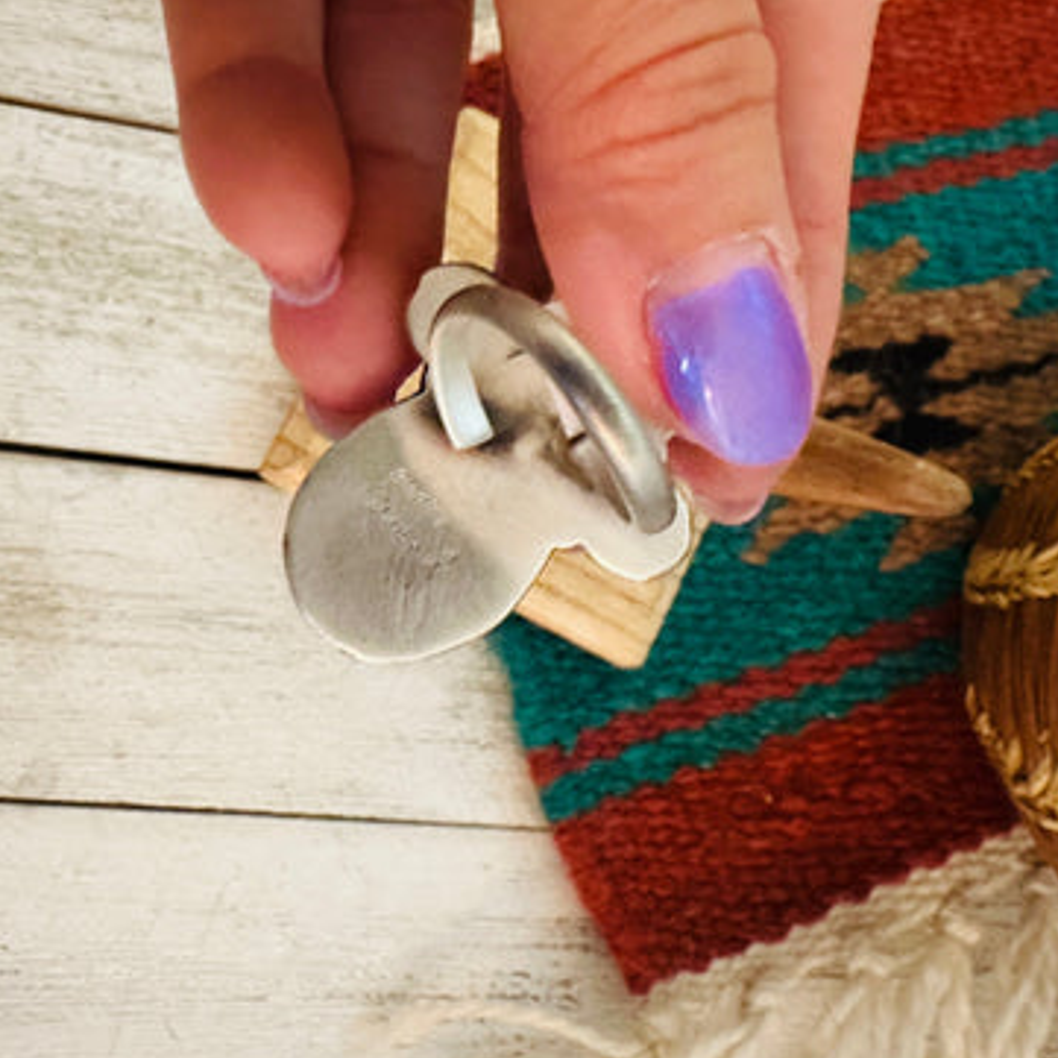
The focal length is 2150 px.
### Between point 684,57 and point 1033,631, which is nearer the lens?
Point 684,57.

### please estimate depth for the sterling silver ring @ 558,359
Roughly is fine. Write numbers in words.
Sixteen centimetres.

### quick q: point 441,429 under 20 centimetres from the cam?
Yep.

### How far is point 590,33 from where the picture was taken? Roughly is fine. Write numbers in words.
Sixteen centimetres.

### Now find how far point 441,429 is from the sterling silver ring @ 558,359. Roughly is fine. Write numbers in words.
Two centimetres.

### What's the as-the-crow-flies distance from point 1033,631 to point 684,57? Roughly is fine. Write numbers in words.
Nine centimetres.

